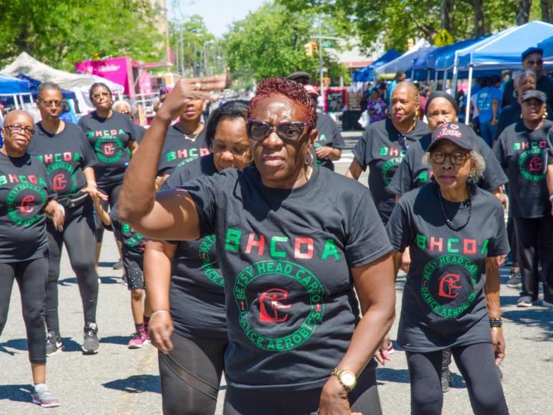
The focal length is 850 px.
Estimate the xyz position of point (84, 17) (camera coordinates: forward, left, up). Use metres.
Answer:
(26.39, 5.98, 5.91)

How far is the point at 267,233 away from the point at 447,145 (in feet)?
6.20

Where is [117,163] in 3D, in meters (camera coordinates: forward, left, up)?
(9.15, 1.72, 0.47)

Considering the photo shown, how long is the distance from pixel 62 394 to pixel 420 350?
9.74ft

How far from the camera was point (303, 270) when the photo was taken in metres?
2.65

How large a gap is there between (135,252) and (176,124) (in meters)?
1.81

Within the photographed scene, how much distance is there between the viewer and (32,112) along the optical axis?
18.6m

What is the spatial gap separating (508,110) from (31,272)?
5.60m

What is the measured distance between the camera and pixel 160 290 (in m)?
3.33

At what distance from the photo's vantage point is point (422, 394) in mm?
3957

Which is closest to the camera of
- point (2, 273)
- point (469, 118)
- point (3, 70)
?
point (2, 273)

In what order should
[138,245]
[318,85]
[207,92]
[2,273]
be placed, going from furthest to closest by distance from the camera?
[318,85] → [138,245] → [2,273] → [207,92]

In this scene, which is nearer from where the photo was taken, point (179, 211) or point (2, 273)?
point (179, 211)

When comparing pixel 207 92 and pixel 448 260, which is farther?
pixel 448 260

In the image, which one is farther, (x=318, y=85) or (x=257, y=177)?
(x=318, y=85)

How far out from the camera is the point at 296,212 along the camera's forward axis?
268 centimetres

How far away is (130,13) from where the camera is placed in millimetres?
38110

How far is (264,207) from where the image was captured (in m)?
2.70

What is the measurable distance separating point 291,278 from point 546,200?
5675 mm

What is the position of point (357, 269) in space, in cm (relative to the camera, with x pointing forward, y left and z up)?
(271, -26, -20)

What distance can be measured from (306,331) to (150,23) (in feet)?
143

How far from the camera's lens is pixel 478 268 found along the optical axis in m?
4.16

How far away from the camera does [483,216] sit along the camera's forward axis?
167 inches
